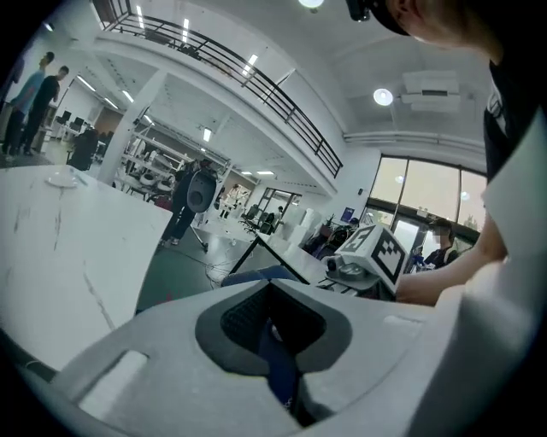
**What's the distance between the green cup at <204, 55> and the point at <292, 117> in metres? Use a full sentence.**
No green cup in view, so I can't say.

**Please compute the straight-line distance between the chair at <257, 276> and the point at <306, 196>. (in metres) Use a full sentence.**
The chair at <257, 276> and the point at <306, 196> are 4.91 metres apart.

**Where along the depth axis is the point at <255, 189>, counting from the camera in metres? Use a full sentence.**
Along the camera's viewing axis, the point at <255, 189> is 6.35 metres out.

